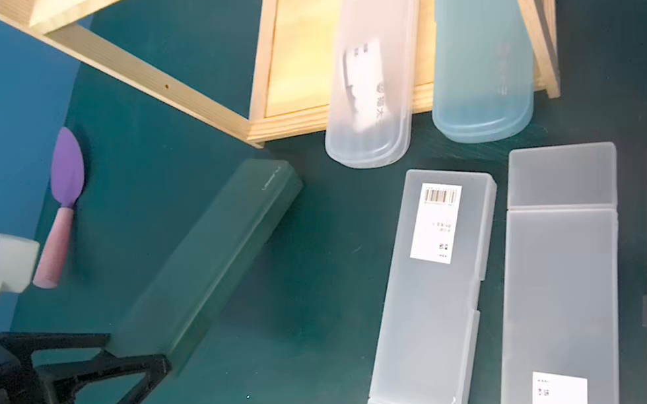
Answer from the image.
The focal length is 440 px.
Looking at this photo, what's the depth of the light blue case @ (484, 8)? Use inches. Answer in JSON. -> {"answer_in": 13.2}
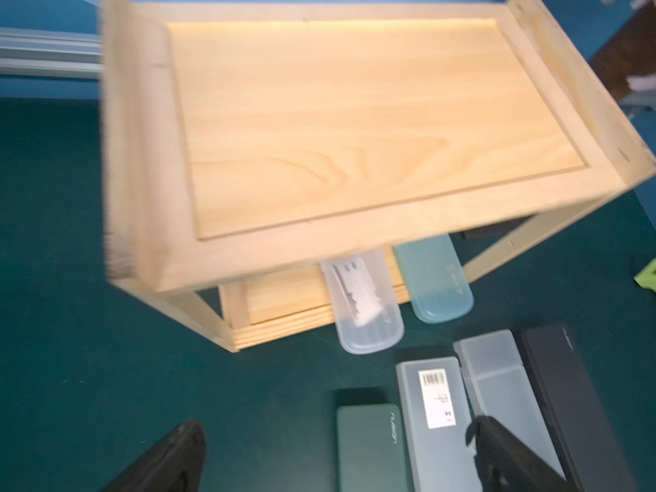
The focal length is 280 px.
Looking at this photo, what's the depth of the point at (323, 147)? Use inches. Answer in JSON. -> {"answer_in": 6.1}
